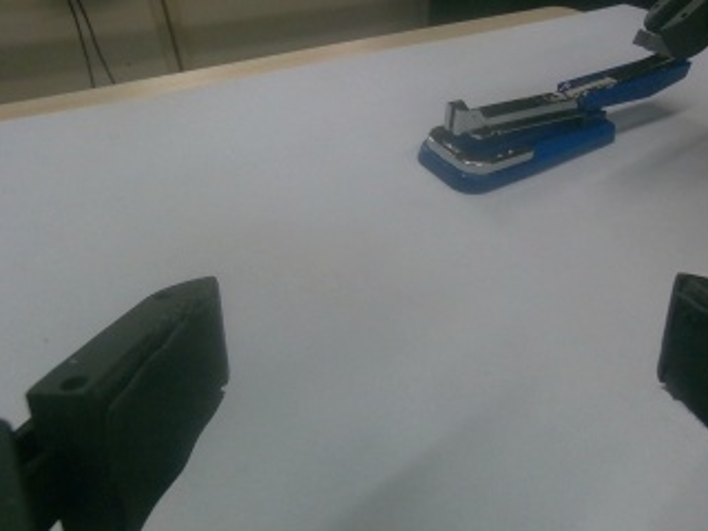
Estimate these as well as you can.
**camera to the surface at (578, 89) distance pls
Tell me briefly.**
That's 30 centimetres.

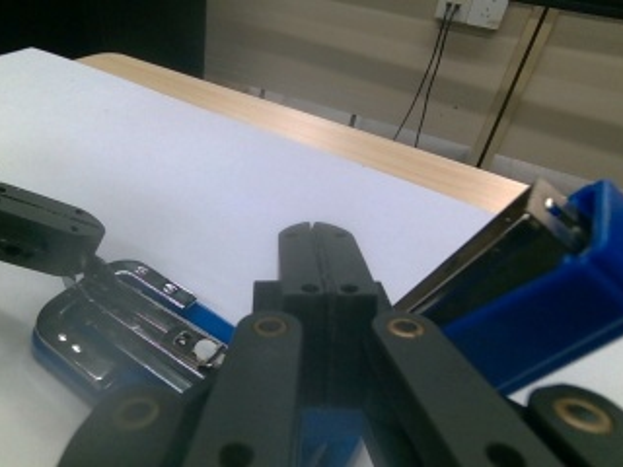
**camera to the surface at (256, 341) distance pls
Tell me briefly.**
That's 6 centimetres.

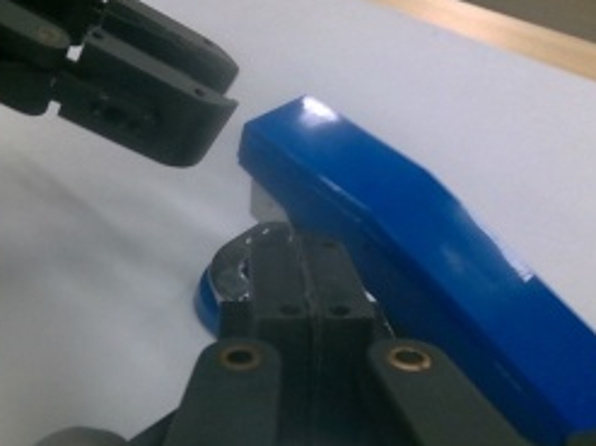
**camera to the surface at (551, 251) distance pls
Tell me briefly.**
That's 19 centimetres.

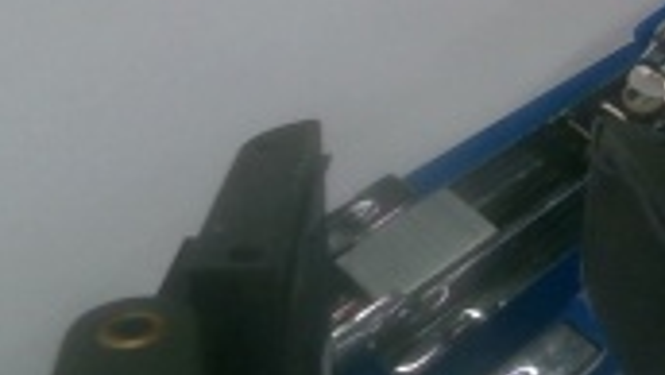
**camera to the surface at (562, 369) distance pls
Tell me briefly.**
That's 14 centimetres.

